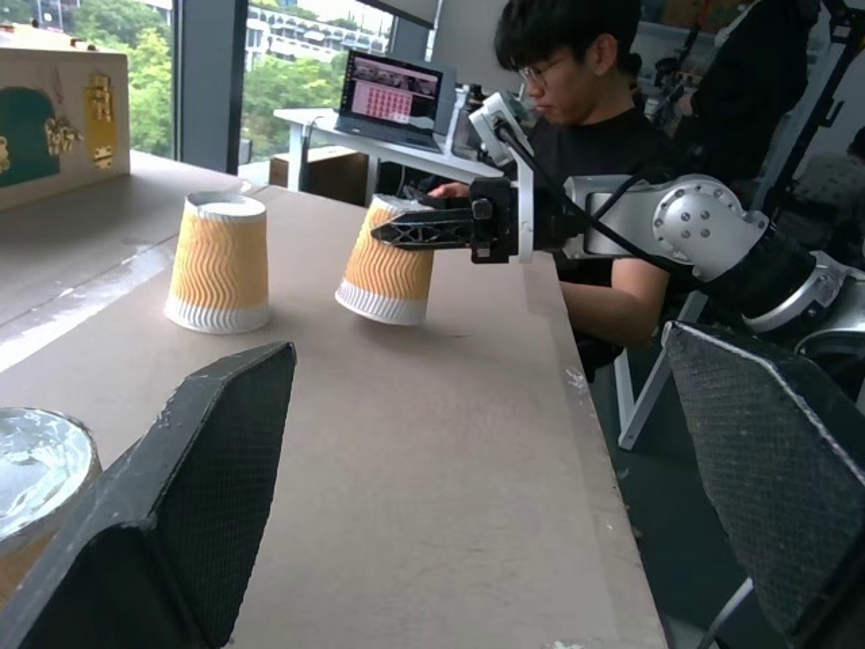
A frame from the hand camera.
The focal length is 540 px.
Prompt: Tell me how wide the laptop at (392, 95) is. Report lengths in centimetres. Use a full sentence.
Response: From the image, the width of the laptop at (392, 95) is estimated at 26.6 cm.

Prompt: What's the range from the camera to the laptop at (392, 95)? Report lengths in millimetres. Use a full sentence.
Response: The z-distance from the camera to the laptop at (392, 95) is 1506 mm.

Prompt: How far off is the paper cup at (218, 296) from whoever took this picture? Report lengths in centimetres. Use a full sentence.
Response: The distance from the camera to the paper cup at (218, 296) is 36.3 cm.

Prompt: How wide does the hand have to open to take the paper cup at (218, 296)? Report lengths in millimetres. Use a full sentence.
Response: The span of the paper cup at (218, 296) from edge to edge is 60 mm.

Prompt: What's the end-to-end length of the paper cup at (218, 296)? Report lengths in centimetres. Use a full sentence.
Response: The span of the paper cup at (218, 296) along its longest direction is 10.0 cm.

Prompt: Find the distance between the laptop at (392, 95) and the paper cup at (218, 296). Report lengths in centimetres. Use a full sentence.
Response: A string stretched from the laptop at (392, 95) to the paper cup at (218, 296) would measure 130.8 cm.

